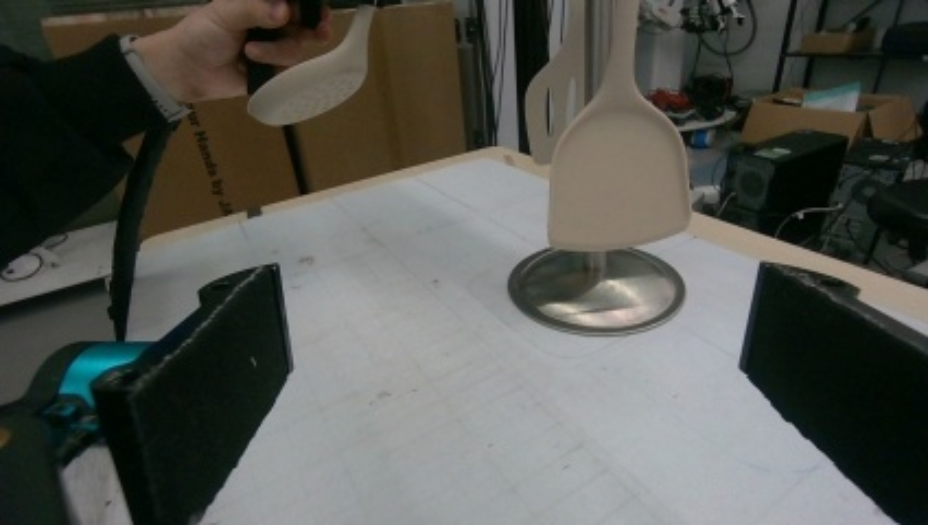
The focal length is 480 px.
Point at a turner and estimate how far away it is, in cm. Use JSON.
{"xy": [320, 82], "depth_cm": 36.0}
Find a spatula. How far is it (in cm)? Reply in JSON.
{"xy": [620, 178], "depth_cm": 31.4}
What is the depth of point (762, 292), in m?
0.081
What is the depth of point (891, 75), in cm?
240.6
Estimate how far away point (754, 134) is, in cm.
242.4
